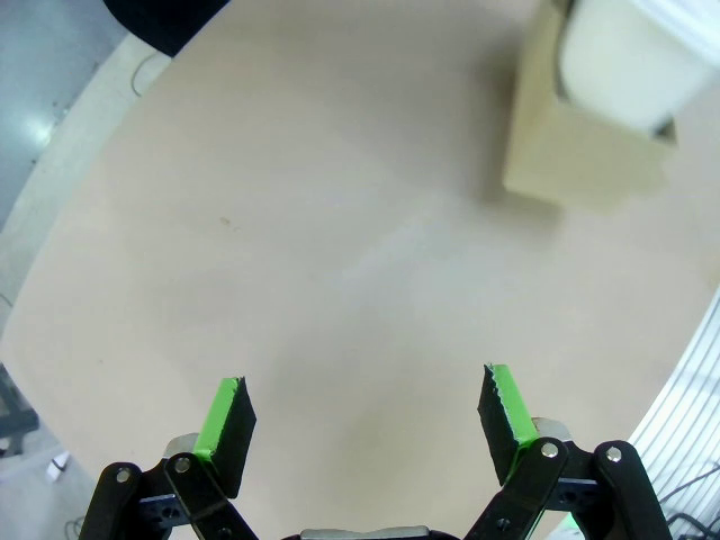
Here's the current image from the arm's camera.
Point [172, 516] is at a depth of 9 cm.
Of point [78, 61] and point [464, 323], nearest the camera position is point [464, 323].
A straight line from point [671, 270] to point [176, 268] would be 48 cm long.
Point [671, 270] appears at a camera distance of 33 cm.
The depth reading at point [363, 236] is 34 cm.
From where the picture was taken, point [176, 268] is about 35 cm away.
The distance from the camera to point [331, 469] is 34 cm.
